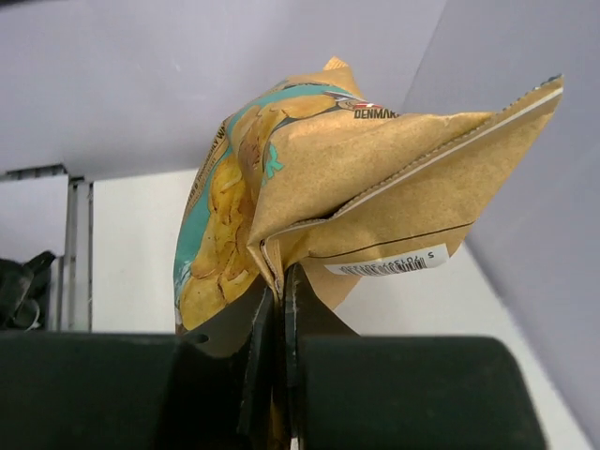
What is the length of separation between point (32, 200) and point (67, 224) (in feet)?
0.28

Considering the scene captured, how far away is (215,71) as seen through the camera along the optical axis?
657 mm

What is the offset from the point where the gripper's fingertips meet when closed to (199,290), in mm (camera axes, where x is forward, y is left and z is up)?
(12, 38, -10)

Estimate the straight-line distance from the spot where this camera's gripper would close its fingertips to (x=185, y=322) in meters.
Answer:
0.05

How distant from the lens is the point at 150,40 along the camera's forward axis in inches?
22.93

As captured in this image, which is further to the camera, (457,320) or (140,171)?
(140,171)

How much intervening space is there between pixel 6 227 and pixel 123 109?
292 mm

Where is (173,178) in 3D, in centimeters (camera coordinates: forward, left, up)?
(76.0, 26.2, 10.8)

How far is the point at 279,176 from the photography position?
11.5cm

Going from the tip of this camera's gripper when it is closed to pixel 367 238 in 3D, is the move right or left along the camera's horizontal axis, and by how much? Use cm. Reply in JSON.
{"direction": "right", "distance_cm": 2.9}

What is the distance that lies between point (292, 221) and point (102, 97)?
66.2 centimetres

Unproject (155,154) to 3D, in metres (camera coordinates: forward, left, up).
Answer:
(0.763, 0.303, 0.159)

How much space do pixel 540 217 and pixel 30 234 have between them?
0.86 meters

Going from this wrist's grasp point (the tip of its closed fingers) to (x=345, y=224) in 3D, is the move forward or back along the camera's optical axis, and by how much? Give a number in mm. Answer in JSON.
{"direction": "back", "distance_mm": 30}

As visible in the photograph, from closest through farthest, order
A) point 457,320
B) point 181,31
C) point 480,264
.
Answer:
point 181,31 → point 457,320 → point 480,264

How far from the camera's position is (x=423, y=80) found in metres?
0.78

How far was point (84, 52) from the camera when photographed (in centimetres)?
56.6

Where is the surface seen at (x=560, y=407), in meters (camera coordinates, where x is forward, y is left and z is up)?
(0.591, -0.423, -0.288)

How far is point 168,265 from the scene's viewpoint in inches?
25.37

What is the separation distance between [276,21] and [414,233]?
61.8 centimetres

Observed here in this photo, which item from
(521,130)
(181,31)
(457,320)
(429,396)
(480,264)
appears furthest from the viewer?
(480,264)

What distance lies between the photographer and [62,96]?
0.61m

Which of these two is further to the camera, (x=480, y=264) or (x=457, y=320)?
(x=480, y=264)

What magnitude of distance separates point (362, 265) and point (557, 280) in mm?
598

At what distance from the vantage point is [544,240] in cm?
58.9

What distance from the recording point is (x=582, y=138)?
0.51 meters

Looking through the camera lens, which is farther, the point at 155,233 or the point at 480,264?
the point at 480,264
